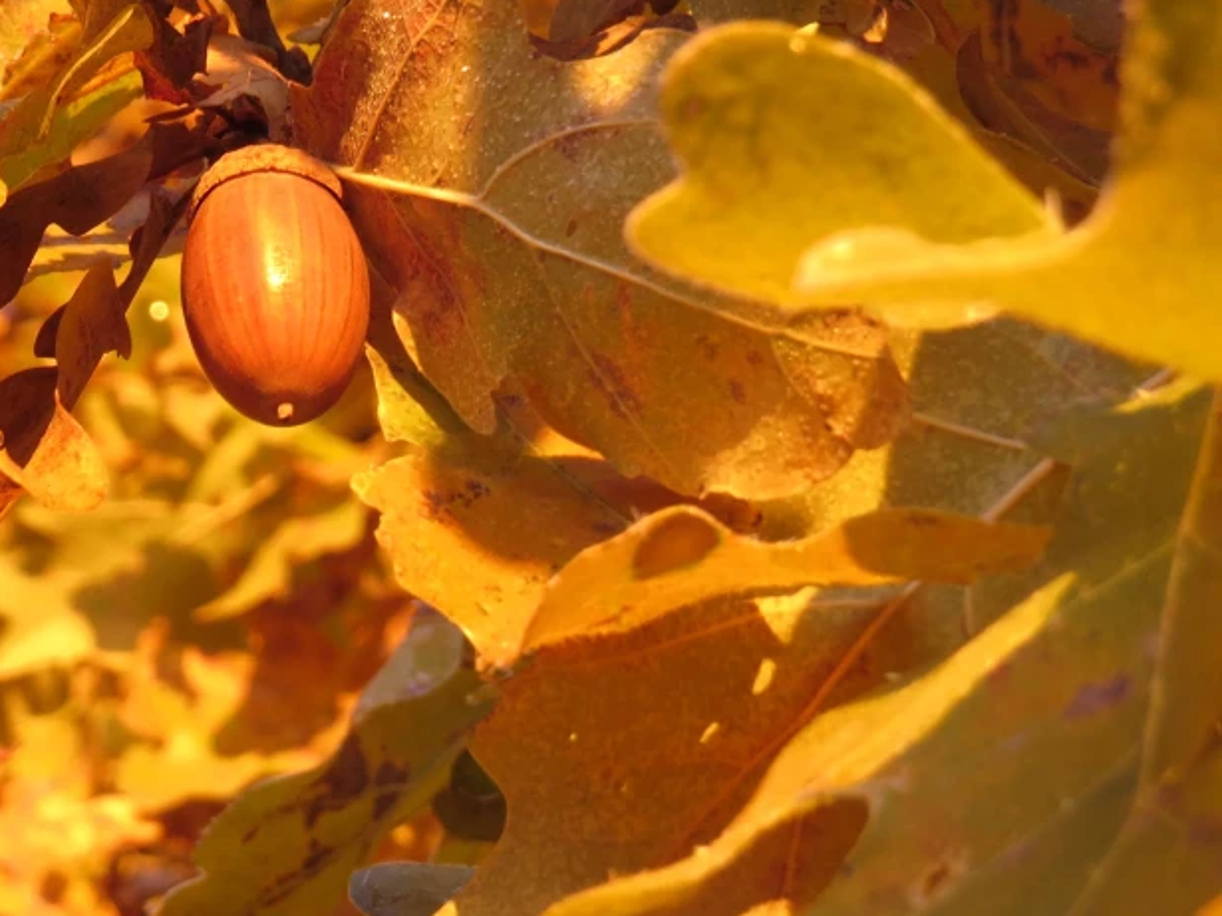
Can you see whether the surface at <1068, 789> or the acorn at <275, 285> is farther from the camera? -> The acorn at <275, 285>, by depth.
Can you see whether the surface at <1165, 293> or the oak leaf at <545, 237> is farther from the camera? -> The oak leaf at <545, 237>, by depth.
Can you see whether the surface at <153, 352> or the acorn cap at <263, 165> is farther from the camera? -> The surface at <153, 352>, by depth.
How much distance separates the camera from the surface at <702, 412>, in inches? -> 9.4 inches or so.
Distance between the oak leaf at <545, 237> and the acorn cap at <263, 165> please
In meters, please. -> I'd say 0.028 meters.
